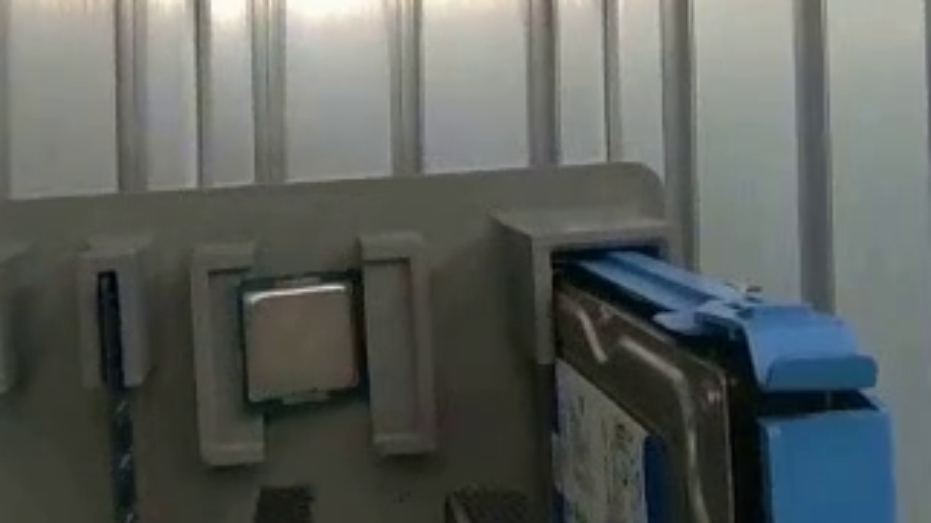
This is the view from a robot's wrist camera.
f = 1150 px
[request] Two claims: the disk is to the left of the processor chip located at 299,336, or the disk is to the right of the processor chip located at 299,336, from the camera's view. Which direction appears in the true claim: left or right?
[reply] right
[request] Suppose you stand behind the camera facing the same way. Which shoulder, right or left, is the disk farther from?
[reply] left
